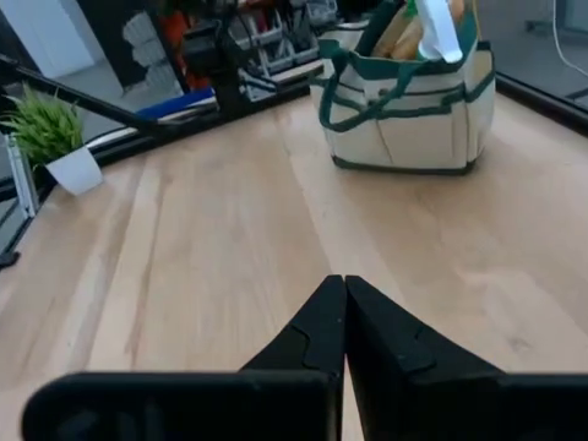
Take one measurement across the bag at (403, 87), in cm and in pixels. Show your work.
Physical size: about 18.9 cm
Edge pixels: (313, 80), (493, 94)
Size in the image = sqrt((493 - 313)^2 + (94 - 80)^2) = 181 px
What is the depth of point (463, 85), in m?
0.33
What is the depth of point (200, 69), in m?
0.68
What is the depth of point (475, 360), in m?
0.06
